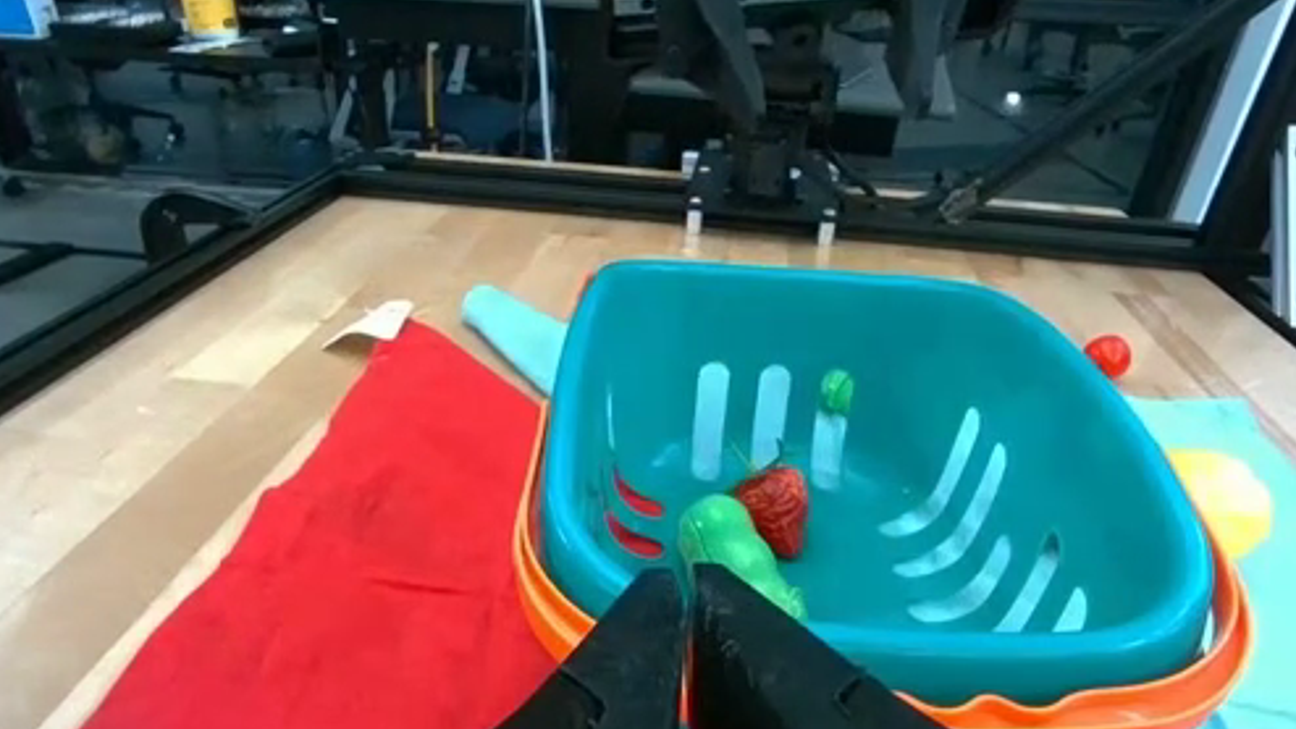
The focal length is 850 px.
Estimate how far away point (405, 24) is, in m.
1.038
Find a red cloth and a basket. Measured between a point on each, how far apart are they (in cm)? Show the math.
Red cloth: at (344, 656), depth ≈ 27.3 cm
Basket: at (998, 575), depth ≈ 28.8 cm
Offset in the image plane ≈ 21.9 cm
Depth offset = 28.8 − 27.3 = 1.5 cm
Total distance = √(offset in the image plane² + depth offset²) = √(21.9² + 1.5²) = 22.0 cm
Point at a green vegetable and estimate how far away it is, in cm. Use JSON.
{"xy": [722, 541], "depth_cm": 28.8}
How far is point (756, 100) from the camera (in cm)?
33.3
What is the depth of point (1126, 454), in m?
0.223
